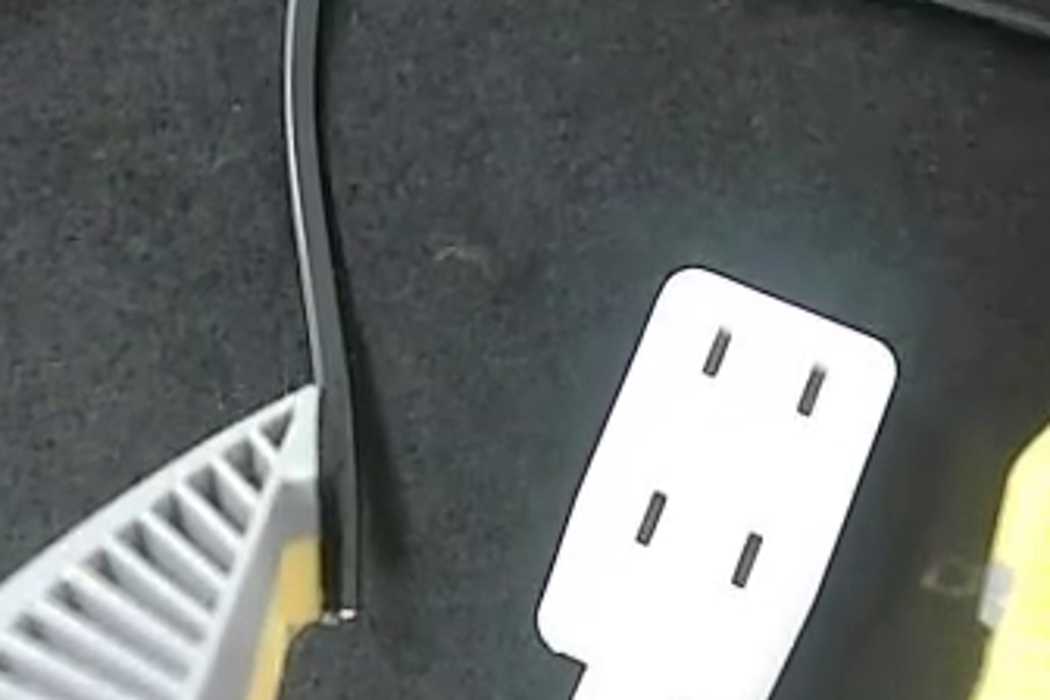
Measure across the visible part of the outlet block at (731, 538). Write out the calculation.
Physical size ≈ 2.9 cm
Opposite edges: (583, 479), (824, 575)
Size in the image = √((824 - 583)² + (575 - 479)²) = 259 px
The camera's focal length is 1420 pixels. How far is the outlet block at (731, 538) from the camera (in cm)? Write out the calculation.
Distance = focal length · physical size / size in the image = 1420 · 2.9 / 259 = 15.9 cm
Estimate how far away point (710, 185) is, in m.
0.196
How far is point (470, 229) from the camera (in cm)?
19.6
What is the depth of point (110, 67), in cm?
20.8
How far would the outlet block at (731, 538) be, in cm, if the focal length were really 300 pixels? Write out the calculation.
Distance = focal length · physical size / size in the image = 300 · 2.9 / 259 = 3.4 cm
